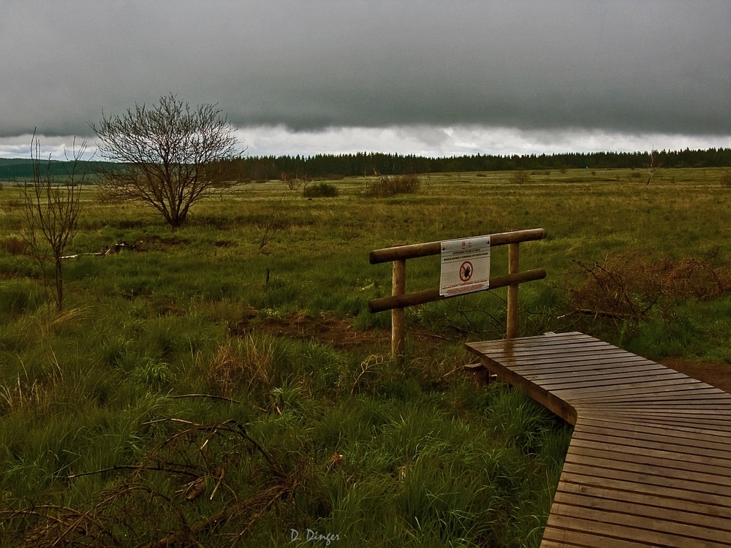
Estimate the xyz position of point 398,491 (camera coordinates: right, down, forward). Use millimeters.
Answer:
(192, 1284, 3182)

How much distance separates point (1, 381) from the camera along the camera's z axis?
4629mm

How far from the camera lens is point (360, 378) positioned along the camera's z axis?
4.91 meters

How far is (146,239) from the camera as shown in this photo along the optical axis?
53.2 feet

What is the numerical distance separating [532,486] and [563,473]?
1.48 ft

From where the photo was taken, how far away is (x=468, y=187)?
208ft

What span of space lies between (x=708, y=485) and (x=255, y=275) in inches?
345

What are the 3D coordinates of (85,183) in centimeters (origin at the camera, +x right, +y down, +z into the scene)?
(-419, -136, 805)

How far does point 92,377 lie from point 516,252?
451 centimetres

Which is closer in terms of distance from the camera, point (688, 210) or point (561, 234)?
point (561, 234)

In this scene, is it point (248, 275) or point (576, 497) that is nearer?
point (576, 497)

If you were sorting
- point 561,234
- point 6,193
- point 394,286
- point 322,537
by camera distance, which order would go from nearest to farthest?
point 322,537 < point 394,286 < point 561,234 < point 6,193

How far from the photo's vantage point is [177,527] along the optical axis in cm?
281

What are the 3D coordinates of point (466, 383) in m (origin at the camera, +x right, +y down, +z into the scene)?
(0.96, 1.05, 5.14)

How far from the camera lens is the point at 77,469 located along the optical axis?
3445mm

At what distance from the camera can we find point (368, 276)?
10922mm

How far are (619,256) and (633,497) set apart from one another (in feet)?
26.6

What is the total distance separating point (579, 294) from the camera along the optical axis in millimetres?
7871

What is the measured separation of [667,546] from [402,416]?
212 centimetres

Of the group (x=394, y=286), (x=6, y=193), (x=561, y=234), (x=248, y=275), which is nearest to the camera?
(x=394, y=286)

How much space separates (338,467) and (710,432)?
2.48 m

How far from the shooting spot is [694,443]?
11.2 ft

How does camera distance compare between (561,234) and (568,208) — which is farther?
(568,208)
